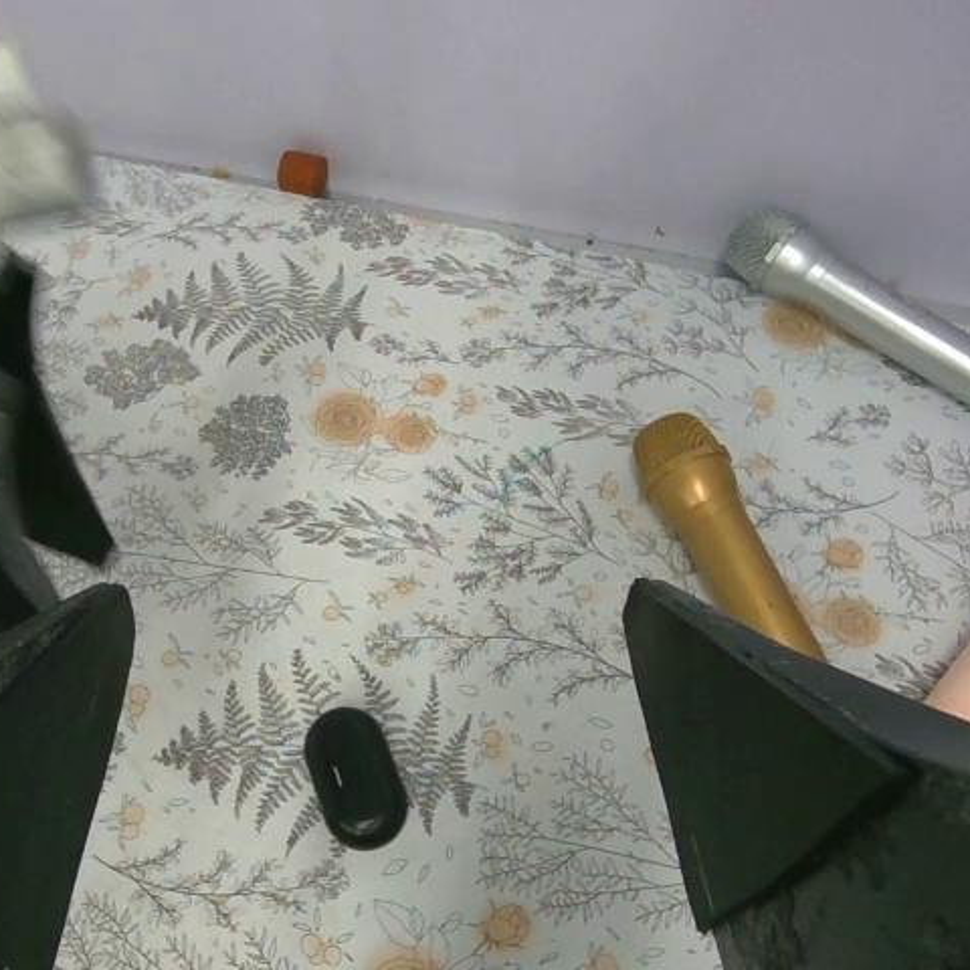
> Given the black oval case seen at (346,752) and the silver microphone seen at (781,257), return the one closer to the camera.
The black oval case.
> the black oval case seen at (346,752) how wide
Roughly 3.8 centimeters.
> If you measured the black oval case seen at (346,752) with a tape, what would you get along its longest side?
Roughly 6.5 centimeters.
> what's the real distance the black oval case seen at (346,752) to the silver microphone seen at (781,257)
Roughly 39.4 centimeters.
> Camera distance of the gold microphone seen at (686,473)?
Roughly 45.6 centimeters.
